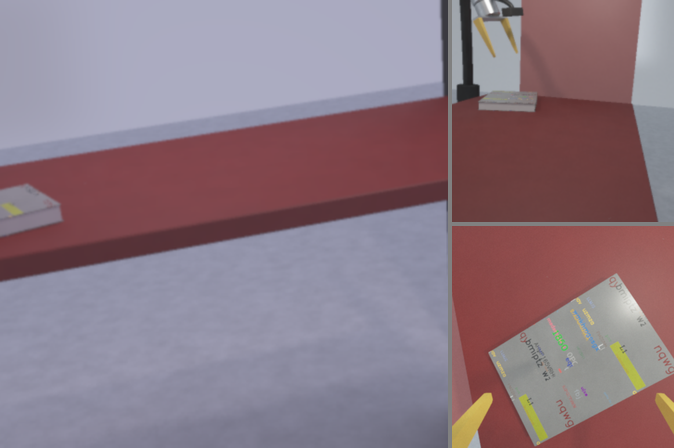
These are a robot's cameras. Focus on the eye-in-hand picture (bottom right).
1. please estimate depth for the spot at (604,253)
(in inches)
10.3 inches
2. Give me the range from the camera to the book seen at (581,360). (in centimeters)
23.4 centimeters
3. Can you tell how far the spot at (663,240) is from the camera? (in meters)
0.246 meters
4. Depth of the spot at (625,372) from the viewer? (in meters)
0.222 meters
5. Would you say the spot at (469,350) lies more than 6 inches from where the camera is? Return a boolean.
True
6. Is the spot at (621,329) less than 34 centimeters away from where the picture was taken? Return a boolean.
True
